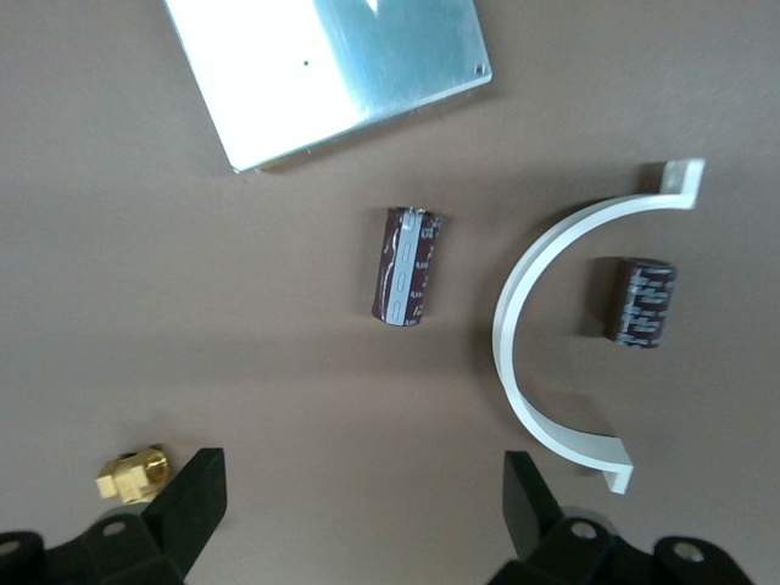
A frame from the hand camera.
Suppose a haze effect is added that grows stronger toward the bottom of the picture; which of the brass fitting or the white curved bracket looks hazier?
the brass fitting

If you rotated the image a full 360 degrees, which side of the white curved bracket would the brass fitting be on, left or right?
left

After rotating the photo 90 degrees counterclockwise, is the brass fitting higher or lower than the white curved bracket?
lower

If you spun the picture half a turn, which of the white curved bracket or the brass fitting would sit higher in the frame?
the brass fitting

